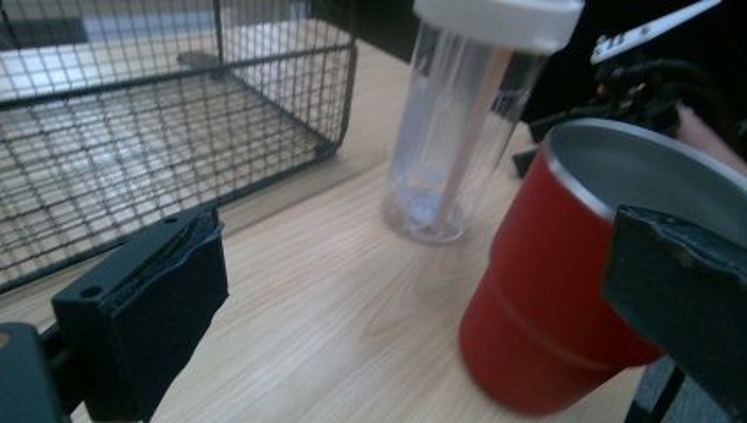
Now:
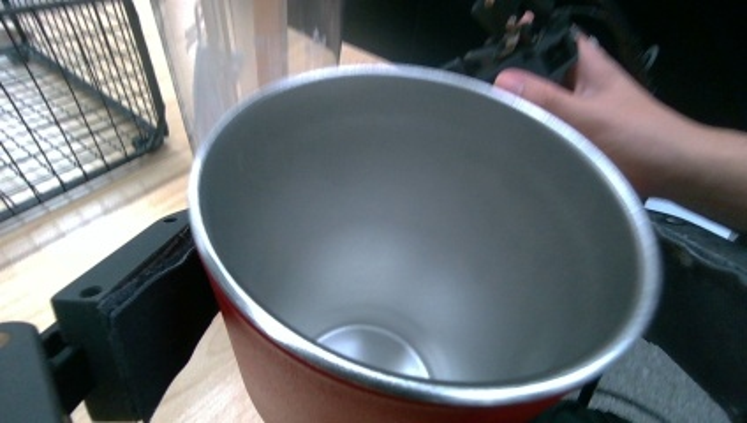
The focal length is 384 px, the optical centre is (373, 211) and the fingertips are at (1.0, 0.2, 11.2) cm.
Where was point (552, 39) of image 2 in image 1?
[662, 107]
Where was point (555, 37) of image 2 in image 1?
[665, 106]
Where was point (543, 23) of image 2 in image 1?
[655, 94]
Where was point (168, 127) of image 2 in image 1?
[342, 141]
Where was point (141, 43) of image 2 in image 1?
[351, 79]
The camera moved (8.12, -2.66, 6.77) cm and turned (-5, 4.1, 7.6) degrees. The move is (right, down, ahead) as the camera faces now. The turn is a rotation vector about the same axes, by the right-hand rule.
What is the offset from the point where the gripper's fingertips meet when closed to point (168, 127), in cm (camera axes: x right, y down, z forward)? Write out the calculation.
In image 1: (342, 141)
Lens distortion: small
With the camera's turn undone = (342, 141) rotated by (5, -4.1, -7.6) degrees = (302, 112)
Disparity in x = 302 - 168 = 134 px
Pixels from centre = 302 - 373 = -71 px
Depth = (focal length * move right - pixels from centre * move ahead) / disparity = (384 * 8.12 - (-71) * 6.77) / 134 = (3118.08 - (-480.67)) / 134 = 3598.75 / 134 = 26.9 cm
Right of the camera ≈ -14.5 cm
Down from the camera ≈ -6.0 cm
Offset = (right, down, depth) - fingertips = (-14.5, -6.0, 26.9) - (1.0, 0.2, 11.2) = (-15.5, -6.2, 15.7) cm
Between the fingers? no
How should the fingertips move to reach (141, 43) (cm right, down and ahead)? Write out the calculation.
In image 1: (351, 79)
Lens distortion: small
With the camera's turn undone = (351, 79) rotated by (5, -4.1, -7.6) degrees = (302, 45)
Disparity in x = 302 - 141 = 161 px
Pixels from centre = 302 - 373 = -71 px
Depth = (focal length * move right - pixels from centre * move ahead) / disparity = (384 * 8.12 - (-71) * 6.77) / 161 = (3118.08 - (-480.67)) / 161 = 3598.75 / 161 = 22.4 cm
Right of the camera ≈ -13.7 cm
Down from the camera ≈ -10.0 cm
Offset = (right, down, depth) - fingertips = (-13.7, -10.0, 22.4) - (1.0, 0.2, 11.2) = (-14.7, -10.2, 11.2) cm
Between the fingers? no
